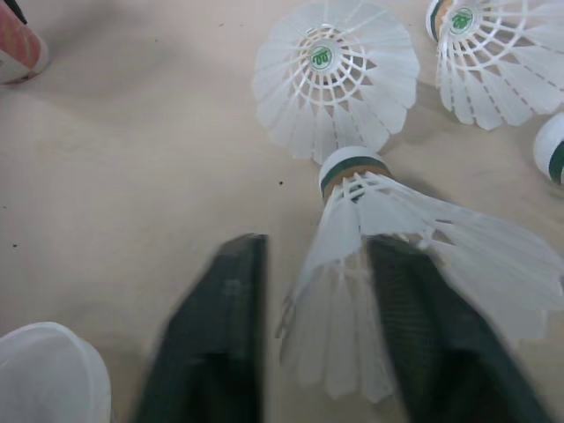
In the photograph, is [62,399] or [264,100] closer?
[62,399]

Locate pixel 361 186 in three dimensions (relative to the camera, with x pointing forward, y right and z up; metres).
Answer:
(0.116, 0.026, 0.009)

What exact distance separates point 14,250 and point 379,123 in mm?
178

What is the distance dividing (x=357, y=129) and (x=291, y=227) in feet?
0.172

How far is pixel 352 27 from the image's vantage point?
0.140 metres

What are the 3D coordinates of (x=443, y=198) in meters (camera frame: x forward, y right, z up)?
(0.125, 0.059, 0.005)

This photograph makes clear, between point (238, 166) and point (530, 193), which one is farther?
point (238, 166)

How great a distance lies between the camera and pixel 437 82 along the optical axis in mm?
159

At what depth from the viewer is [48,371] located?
117mm

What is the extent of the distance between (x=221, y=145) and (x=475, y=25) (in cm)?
13.2

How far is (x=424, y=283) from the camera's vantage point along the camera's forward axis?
0.223 ft

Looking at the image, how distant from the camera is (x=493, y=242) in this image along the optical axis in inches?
3.96

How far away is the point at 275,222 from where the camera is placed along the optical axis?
13.6 cm

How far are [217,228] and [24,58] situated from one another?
0.801 ft

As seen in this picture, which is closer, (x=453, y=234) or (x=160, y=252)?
(x=453, y=234)

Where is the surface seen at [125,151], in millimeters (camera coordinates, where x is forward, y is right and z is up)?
(184, -86, 33)

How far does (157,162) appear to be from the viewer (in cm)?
17.1

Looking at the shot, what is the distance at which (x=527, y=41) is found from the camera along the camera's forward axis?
14.5 centimetres

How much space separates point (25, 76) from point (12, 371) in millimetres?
251

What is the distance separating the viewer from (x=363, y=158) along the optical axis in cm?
12.7

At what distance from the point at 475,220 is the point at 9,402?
16.8 cm
